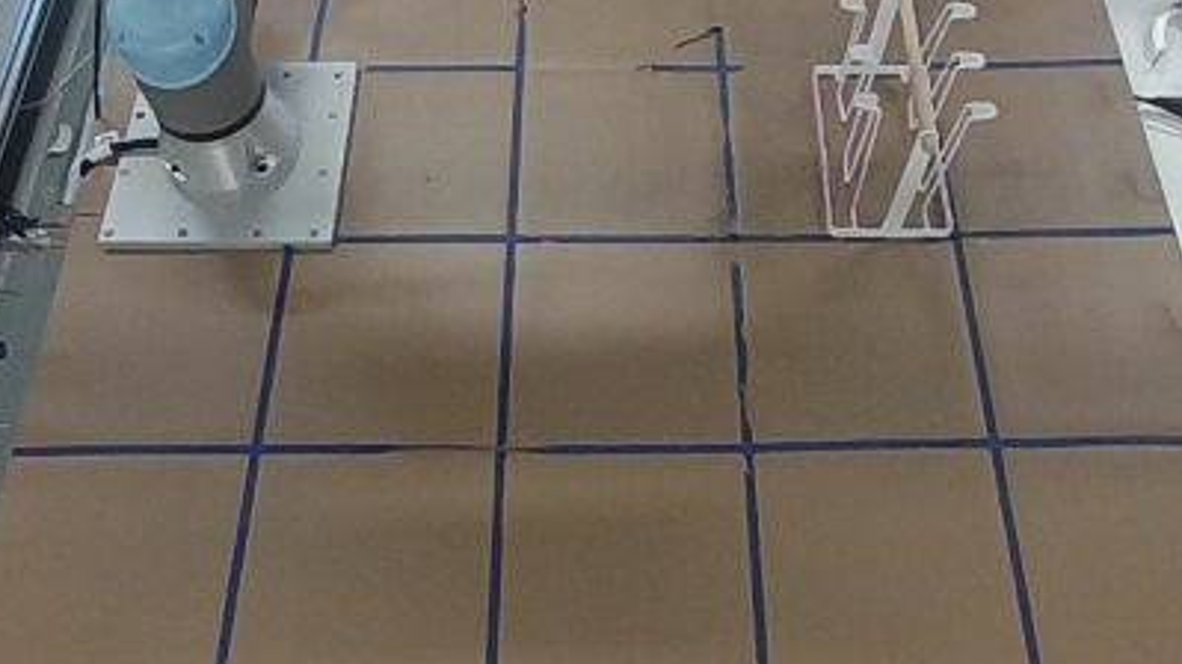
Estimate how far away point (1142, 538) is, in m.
1.006
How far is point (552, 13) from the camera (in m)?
1.340
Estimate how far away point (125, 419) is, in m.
1.081
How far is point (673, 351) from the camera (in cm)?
111.4
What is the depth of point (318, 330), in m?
1.125
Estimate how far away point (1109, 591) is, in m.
0.986
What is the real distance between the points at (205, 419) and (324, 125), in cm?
36.2
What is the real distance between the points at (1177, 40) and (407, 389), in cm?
107.0
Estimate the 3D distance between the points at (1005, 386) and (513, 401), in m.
0.489
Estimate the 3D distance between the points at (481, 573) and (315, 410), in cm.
23.9
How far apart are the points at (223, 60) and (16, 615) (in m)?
0.543
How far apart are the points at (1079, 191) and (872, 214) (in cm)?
23.3
